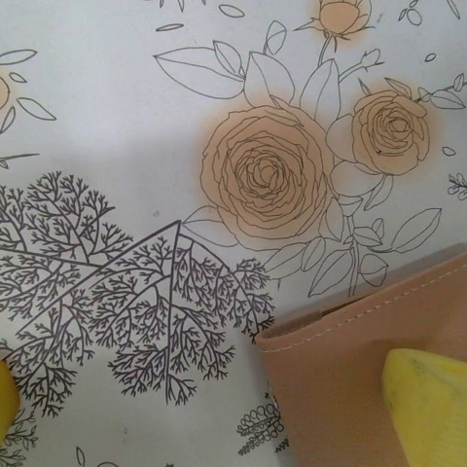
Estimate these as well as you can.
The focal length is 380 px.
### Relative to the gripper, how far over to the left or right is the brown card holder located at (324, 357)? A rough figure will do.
Right 3 centimetres.

